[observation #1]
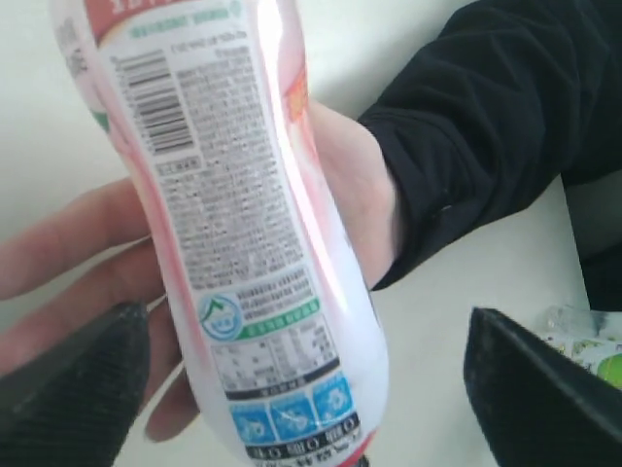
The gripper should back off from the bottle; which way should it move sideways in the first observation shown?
Right
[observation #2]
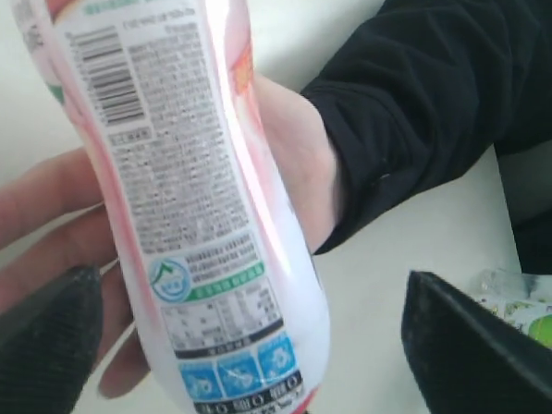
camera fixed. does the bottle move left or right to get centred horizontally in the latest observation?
Right
